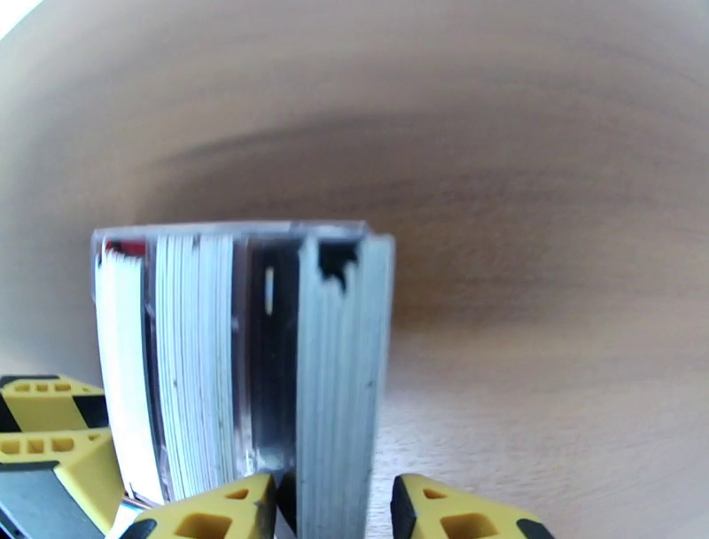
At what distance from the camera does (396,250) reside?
0.143 metres

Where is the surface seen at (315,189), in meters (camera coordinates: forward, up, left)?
(0.145, 0.041, 0.013)

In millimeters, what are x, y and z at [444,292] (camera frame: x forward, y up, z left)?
(142, 1, -37)

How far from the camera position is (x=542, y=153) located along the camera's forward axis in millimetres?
132

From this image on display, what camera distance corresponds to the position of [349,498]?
82 millimetres

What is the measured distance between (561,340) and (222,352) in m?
0.131

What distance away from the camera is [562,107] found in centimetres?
12.8

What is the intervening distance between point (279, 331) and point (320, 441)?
0.087ft

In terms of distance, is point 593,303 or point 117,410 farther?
point 593,303

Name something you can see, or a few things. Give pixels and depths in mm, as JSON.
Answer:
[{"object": "end credit cards", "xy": [341, 373], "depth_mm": 79}]

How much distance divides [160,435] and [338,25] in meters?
0.179

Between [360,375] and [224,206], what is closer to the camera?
[360,375]

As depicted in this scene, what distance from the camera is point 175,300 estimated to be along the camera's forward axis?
9.4 cm

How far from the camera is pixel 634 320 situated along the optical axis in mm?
132

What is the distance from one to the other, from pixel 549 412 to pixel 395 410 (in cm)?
7.0

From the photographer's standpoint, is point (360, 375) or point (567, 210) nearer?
point (360, 375)

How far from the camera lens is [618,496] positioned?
13.9cm

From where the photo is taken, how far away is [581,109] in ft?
0.416
